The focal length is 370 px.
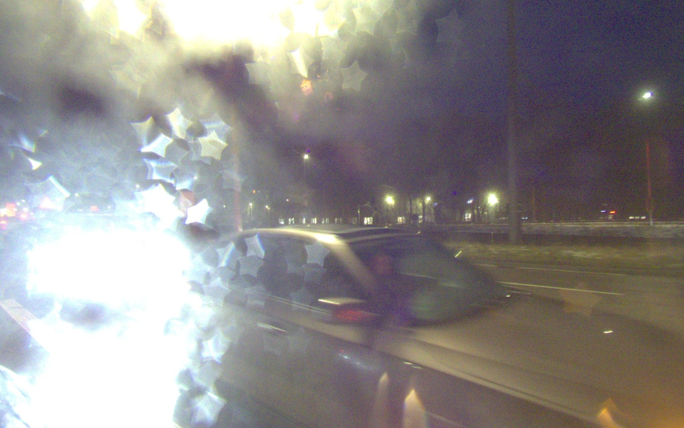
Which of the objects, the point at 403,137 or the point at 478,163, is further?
the point at 403,137

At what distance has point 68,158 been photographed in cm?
2385

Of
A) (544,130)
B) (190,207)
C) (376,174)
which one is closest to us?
(190,207)

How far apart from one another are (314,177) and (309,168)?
1.71m

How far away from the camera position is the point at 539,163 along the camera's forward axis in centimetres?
4831

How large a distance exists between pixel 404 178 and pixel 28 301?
190 ft

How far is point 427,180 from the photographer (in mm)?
54581

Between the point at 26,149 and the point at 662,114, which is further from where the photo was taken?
the point at 662,114

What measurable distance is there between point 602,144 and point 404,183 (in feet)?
87.3

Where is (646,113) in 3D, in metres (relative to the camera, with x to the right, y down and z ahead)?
(35.96, -11.55, 45.40)

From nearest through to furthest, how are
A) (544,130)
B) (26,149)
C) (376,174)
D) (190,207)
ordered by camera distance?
(26,149), (190,207), (544,130), (376,174)

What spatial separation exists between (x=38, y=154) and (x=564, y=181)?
5060cm

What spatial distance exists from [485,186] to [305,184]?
105ft

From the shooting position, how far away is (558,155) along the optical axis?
1760 inches

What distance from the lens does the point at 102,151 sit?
48.2 meters

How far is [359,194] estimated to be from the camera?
59.3m

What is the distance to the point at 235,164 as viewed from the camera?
8.10 meters

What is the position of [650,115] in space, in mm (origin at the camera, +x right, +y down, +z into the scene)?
(37170, -11460, 46225)

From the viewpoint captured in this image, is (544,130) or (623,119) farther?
(623,119)

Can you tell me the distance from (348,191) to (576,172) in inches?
1267

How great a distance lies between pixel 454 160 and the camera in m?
52.8

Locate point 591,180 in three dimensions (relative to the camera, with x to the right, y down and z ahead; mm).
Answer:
(28941, -3795, 44393)

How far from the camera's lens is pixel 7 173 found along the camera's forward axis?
871 inches
